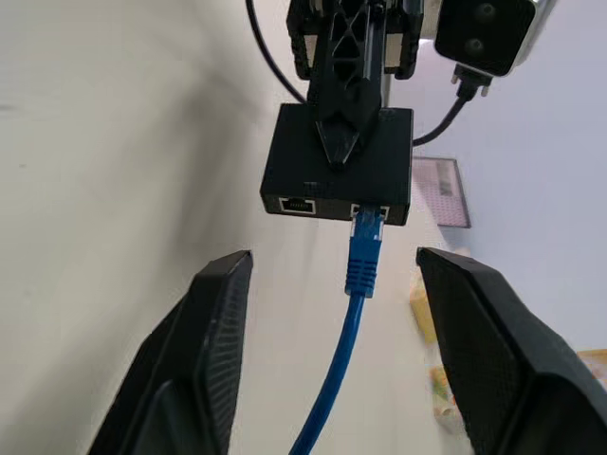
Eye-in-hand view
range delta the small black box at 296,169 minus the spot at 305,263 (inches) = -6.0
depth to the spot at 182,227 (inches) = 7.8
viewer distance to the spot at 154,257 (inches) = 7.0
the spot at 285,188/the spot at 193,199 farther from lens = spot at 193,199
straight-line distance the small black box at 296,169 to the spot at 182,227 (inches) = 3.4
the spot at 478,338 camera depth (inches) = 2.7
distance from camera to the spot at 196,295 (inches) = 2.9
